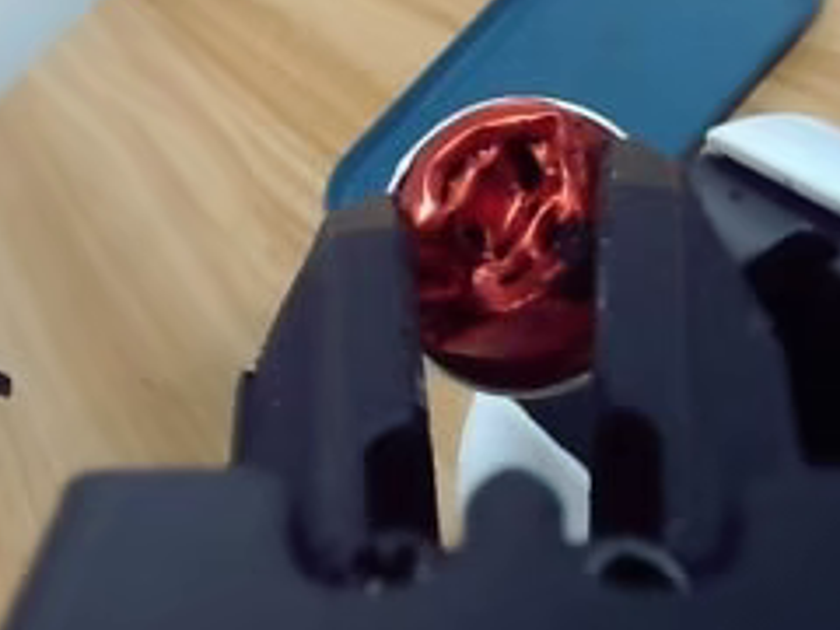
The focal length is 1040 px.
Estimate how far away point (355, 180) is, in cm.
54.8
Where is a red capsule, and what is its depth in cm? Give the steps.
Position in the image: (498, 239)
Edges: (478, 386), (515, 98)
Apparent span = sqrt((515 - 478)^2 + (386 - 98)^2) = 290 px
Actual span ≈ 3.3 cm
Depth = focal length * actual span / apparent span = 1040 * 3.3 / 290 = 11.8 cm
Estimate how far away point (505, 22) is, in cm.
56.8
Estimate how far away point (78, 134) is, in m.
0.725
